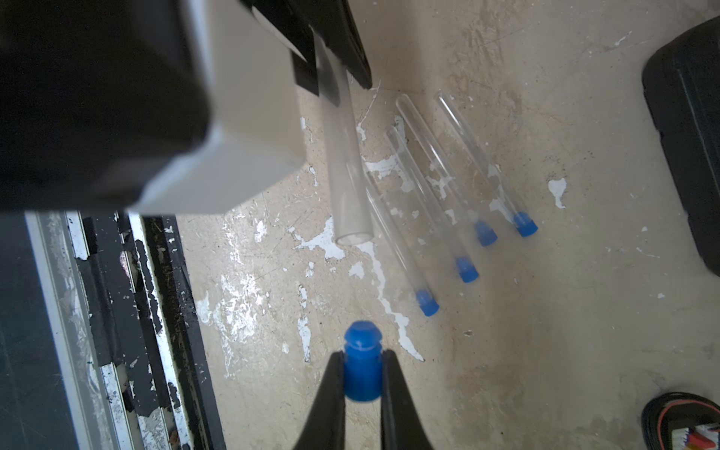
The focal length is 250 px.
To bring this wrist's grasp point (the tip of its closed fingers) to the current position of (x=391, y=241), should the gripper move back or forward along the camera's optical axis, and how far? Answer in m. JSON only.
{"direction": "forward", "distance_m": 0.155}

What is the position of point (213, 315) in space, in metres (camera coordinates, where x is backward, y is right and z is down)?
(-0.236, -0.136, 0.080)

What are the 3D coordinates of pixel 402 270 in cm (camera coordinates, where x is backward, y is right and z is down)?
(-25.2, 4.4, 4.3)

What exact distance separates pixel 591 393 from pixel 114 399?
0.473 meters

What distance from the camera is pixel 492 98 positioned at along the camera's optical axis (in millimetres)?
261

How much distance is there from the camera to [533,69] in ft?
0.869

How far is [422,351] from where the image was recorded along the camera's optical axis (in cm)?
25.3

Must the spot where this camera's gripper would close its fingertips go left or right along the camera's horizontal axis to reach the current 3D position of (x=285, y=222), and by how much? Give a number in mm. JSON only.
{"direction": "left", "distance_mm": 71}

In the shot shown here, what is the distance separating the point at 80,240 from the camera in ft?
0.732

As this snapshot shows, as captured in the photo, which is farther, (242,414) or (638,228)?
(638,228)

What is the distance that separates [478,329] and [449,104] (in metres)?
0.215

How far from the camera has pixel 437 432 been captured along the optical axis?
0.254 m

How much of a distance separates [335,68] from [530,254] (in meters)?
0.258

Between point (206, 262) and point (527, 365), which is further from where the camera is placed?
point (527, 365)

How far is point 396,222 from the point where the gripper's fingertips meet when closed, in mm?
169

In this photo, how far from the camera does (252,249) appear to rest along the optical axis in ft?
0.784

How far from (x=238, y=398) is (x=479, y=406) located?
0.240m

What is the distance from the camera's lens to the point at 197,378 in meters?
0.237

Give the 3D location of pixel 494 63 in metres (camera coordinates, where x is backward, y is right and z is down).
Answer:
(-0.261, 0.141, -0.155)

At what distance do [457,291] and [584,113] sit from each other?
0.225 meters

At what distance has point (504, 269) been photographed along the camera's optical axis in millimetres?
261

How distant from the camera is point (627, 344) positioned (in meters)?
0.274

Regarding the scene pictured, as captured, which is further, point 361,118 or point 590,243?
point 590,243

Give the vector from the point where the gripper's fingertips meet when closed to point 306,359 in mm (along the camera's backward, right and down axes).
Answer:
(-148, -50, 71)

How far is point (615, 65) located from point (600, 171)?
110 mm
